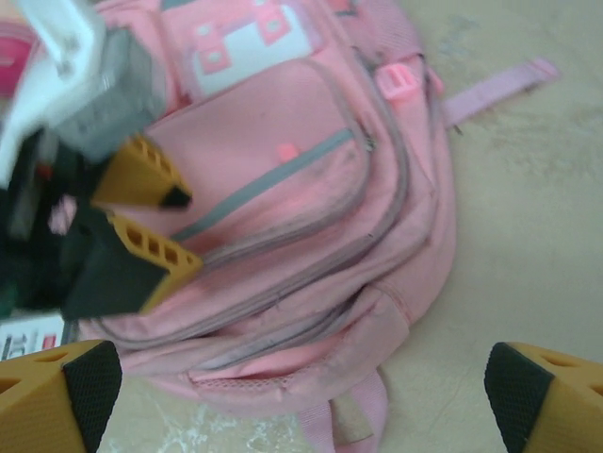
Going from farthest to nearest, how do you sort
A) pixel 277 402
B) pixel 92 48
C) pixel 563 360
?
1. pixel 277 402
2. pixel 92 48
3. pixel 563 360

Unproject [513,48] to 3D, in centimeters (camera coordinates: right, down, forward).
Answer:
(20.2, -16.6, 34.7)

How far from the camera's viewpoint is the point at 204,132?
0.29 m

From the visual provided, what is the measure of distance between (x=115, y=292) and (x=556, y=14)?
446mm

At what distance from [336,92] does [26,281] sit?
8.60 inches

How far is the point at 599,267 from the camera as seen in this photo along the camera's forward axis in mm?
253

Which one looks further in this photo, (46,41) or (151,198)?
(151,198)

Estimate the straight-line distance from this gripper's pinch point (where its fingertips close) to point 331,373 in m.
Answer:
0.12

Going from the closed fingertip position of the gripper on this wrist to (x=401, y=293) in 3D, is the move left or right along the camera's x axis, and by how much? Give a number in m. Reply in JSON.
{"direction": "right", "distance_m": 0.061}

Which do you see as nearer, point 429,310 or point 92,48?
point 92,48

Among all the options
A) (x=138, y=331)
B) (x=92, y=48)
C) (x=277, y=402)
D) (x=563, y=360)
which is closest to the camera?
(x=563, y=360)

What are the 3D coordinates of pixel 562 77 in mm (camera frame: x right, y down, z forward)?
(230, -128, 323)

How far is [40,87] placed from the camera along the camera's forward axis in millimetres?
143

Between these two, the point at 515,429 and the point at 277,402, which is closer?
the point at 515,429

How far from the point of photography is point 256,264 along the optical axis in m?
0.23

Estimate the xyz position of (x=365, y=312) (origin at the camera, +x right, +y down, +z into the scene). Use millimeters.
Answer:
(38, 51, 214)

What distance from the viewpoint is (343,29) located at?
31.5 cm

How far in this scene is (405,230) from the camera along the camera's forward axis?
23.7 centimetres

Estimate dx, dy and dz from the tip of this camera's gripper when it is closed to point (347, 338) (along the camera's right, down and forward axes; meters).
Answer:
(0.026, 0.030, 0.113)

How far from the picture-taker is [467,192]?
0.30 m

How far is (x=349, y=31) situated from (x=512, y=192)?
0.617 ft

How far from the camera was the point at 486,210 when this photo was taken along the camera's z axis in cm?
28.6

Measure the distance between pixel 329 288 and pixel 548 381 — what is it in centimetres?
14.8

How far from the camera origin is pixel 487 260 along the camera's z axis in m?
0.27

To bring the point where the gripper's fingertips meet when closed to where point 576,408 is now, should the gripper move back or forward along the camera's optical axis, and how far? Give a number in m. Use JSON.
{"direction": "back", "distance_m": 0.029}

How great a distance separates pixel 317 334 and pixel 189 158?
166 millimetres

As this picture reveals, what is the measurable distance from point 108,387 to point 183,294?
0.16 meters
